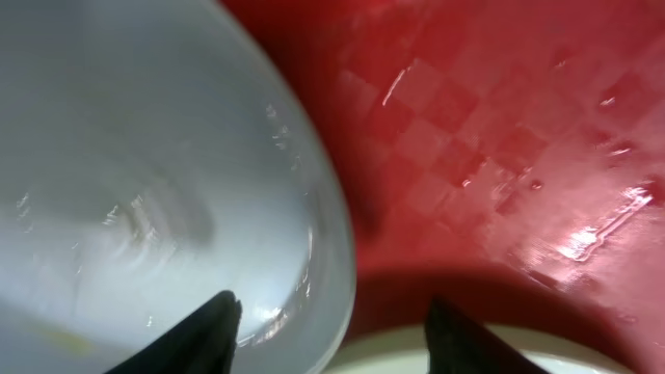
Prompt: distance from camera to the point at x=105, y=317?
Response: approximately 0.147 meters

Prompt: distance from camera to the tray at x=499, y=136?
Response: approximately 0.099 meters

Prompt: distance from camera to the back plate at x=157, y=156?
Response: approximately 0.109 meters

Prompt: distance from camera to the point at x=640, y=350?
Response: approximately 0.125 meters

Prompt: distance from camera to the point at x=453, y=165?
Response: approximately 0.105 meters

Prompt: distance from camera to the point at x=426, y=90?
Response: approximately 0.096 meters

